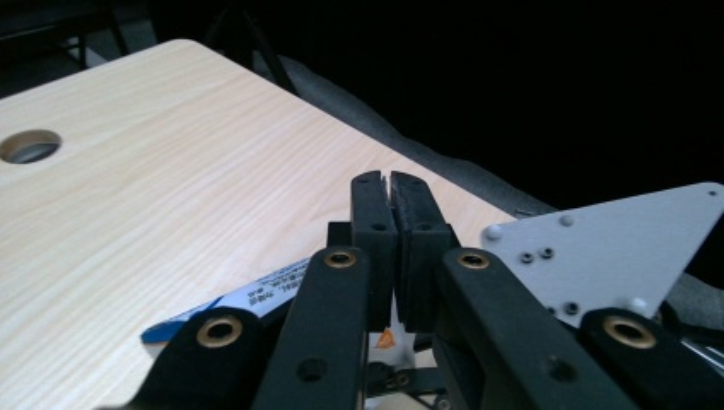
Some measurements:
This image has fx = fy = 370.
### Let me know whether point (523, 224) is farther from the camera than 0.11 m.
yes

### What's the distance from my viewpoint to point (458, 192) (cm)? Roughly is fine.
roughly 41 cm

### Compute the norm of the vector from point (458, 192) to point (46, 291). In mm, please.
roughly 375 mm

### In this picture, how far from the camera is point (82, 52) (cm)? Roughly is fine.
roughly 123 cm

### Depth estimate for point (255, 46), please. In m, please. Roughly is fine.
roughly 1.36 m

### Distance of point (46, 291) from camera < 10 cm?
no

